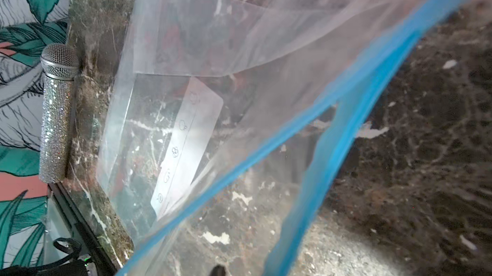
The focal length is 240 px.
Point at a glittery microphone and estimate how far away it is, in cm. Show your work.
Location: (57, 114)
Edges: (57, 183), (59, 43)
Apparent span = √((59 - 57)² + (183 - 43)²) = 140 px
Actual span ≈ 23.3 cm
Distance from the camera = focal length · actual span / apparent span = 240 · 23.3 / 140 = 39.9 cm
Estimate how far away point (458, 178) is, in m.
0.10
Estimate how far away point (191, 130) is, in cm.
21.3
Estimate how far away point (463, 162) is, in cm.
9.9
